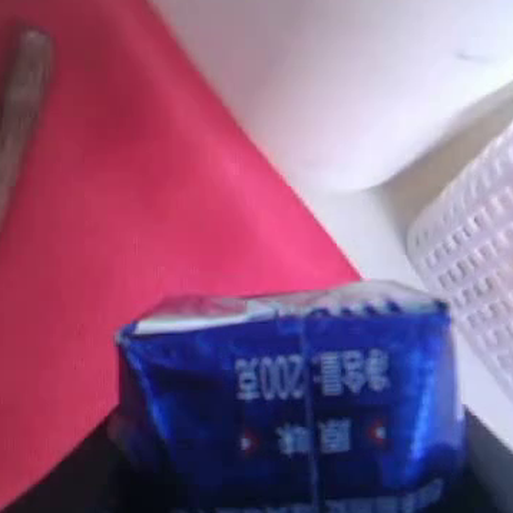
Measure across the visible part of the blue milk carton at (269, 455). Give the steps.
Physical span ≈ 4.1 cm
Edges: (133, 468), (462, 439)
Span in pixels = √((462 - 133)² + (468 - 439)²) = 330 px
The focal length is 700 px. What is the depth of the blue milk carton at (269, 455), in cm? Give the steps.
Depth = focal length · physical span / span in pixels = 700 · 4.1 / 330 = 8.7 cm
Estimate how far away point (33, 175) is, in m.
0.23
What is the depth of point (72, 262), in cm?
22.5
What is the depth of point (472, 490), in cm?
9.0
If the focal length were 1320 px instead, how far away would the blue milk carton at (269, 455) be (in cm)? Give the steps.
Depth = focal length · physical span / span in pixels = 1320 · 4.1 / 330 = 16.4 cm
